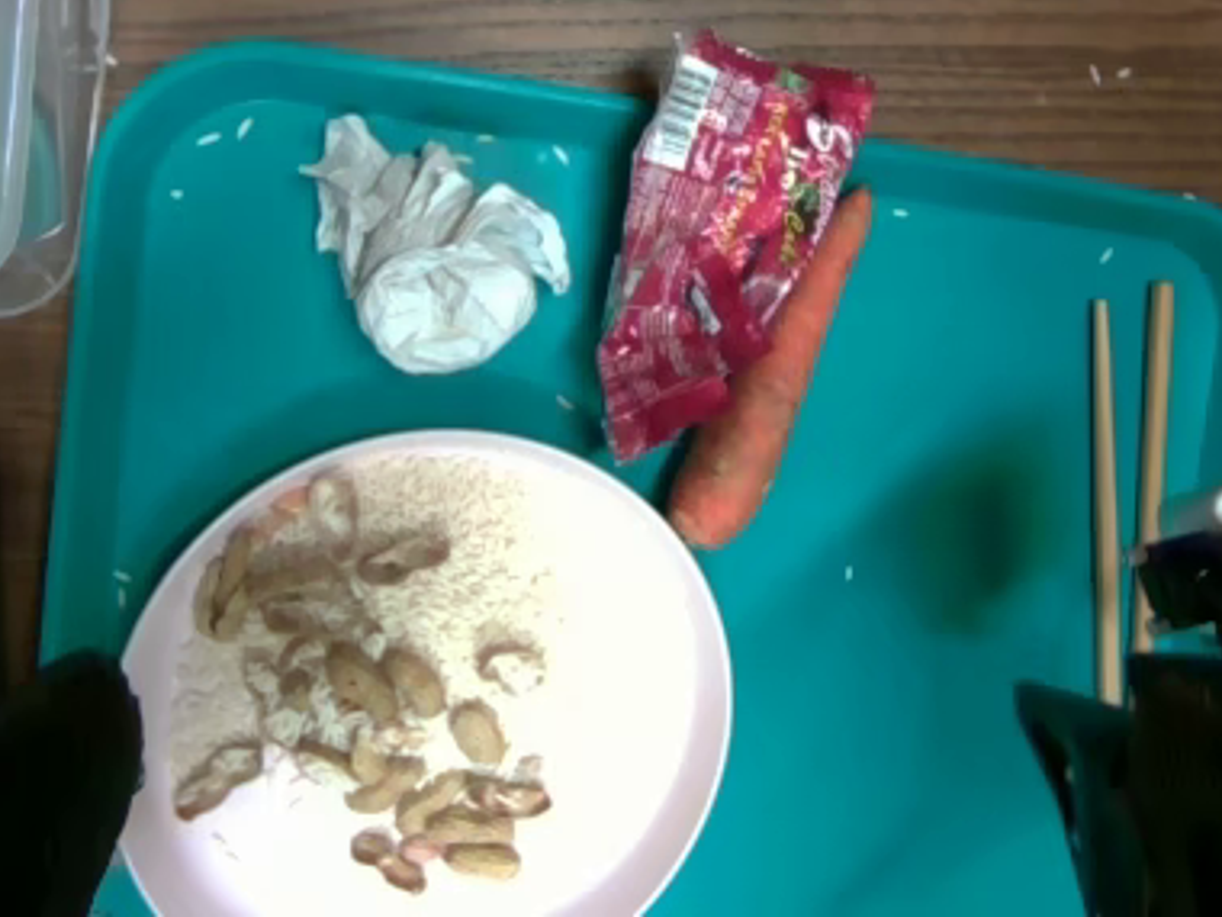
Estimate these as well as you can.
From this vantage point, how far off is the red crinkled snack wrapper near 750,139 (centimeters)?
Roughly 31.7cm.
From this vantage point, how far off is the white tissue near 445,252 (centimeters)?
Roughly 29.8cm.
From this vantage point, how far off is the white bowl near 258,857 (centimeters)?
Roughly 31.8cm.
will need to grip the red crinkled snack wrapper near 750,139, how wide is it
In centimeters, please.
5.7cm or so.
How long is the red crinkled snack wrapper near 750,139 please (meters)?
Roughly 0.128m.
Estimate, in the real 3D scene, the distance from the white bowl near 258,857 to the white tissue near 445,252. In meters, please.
0.195m or so.
